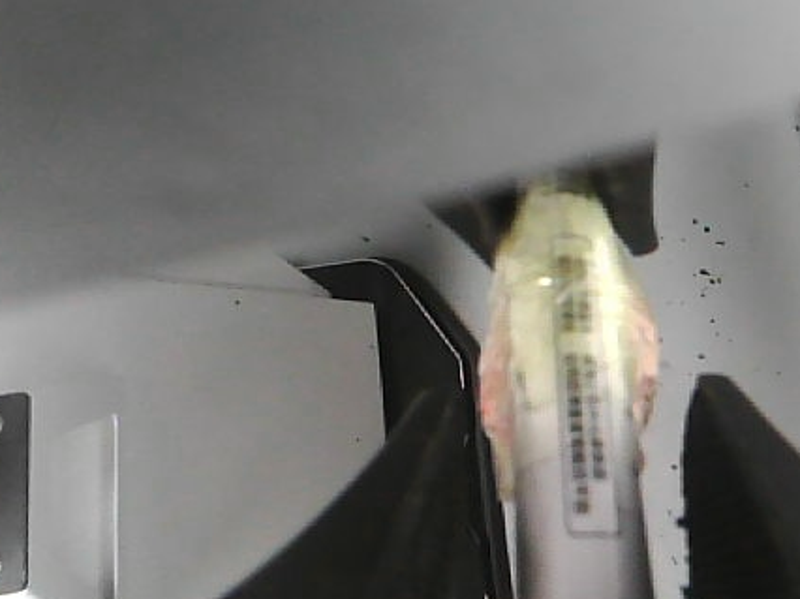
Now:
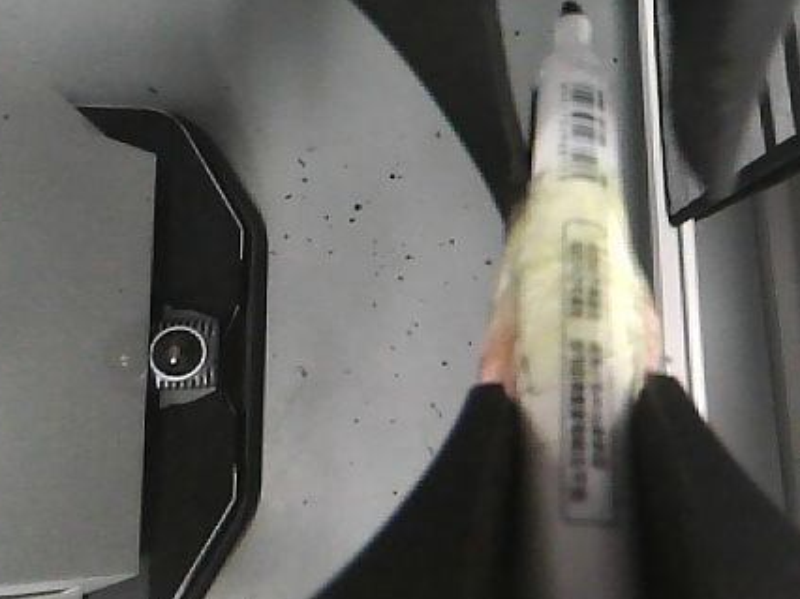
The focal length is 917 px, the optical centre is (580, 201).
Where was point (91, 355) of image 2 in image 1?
hidden
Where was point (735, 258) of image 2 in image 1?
out of view
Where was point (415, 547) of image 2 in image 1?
on the gripper
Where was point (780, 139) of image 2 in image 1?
out of view
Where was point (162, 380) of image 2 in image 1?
hidden
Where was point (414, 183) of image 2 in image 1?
hidden
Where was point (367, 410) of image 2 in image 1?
hidden
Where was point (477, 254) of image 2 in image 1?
[688, 348]
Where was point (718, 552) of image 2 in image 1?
on the gripper
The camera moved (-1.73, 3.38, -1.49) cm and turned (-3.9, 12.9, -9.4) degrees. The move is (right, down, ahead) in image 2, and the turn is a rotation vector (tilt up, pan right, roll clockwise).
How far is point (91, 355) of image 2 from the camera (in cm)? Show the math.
In image 1: hidden, so can't triangulate
Estimated depth ≈ 72.3 cm
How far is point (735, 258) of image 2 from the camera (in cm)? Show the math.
In image 1: out of view, so can't triangulate
Estimated depth ≈ 112.6 cm
